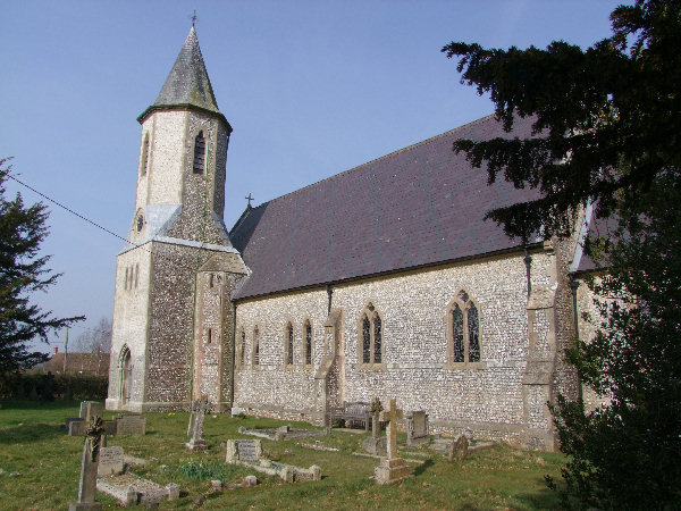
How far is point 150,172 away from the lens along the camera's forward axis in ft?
86.9

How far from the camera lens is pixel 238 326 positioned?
25.3 m

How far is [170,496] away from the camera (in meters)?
8.88

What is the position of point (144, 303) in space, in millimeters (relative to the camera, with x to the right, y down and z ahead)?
(-8589, 2116, 24219)

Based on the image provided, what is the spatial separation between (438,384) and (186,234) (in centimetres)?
1457

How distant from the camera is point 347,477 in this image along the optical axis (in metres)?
10.6

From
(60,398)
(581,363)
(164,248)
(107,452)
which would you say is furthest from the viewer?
(60,398)

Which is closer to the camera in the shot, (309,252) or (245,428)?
(245,428)

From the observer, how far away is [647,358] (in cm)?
473

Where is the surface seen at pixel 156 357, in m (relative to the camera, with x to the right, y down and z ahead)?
(-7.95, 4.38, 23.80)

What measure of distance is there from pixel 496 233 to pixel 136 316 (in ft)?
54.0

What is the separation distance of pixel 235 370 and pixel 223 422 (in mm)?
4585

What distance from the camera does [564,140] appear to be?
543 centimetres

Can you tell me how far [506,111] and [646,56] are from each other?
127 centimetres

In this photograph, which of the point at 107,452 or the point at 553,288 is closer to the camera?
the point at 107,452

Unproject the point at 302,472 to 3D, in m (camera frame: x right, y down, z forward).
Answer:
(-0.71, 4.07, 10.34)

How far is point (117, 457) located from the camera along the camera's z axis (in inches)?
421

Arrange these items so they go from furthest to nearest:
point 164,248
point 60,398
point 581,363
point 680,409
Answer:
point 60,398 → point 164,248 → point 581,363 → point 680,409

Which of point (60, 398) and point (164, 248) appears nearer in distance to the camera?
point (164, 248)

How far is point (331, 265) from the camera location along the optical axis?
21.3m

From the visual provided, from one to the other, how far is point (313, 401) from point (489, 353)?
769 cm

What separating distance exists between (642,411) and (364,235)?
55.3ft

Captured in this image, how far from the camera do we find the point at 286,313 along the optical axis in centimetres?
2272
